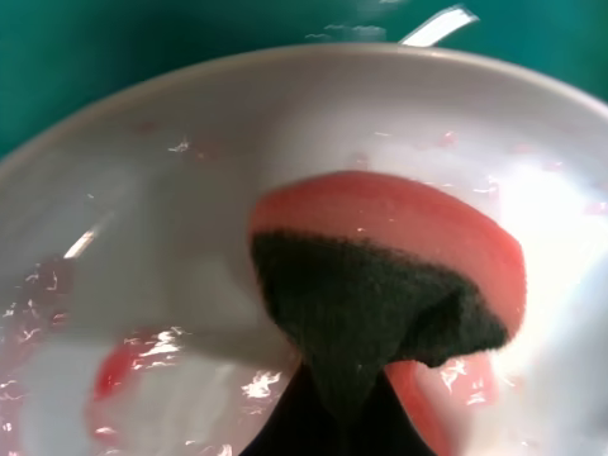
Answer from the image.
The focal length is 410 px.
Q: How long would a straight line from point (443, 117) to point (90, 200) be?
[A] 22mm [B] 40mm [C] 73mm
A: C
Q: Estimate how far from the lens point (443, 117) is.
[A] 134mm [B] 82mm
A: B
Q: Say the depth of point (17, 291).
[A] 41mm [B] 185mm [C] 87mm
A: C
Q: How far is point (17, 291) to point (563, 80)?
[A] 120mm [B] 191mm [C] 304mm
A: A
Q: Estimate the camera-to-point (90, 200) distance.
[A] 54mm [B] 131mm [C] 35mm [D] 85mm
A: D
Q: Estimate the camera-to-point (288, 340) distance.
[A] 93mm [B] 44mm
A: A
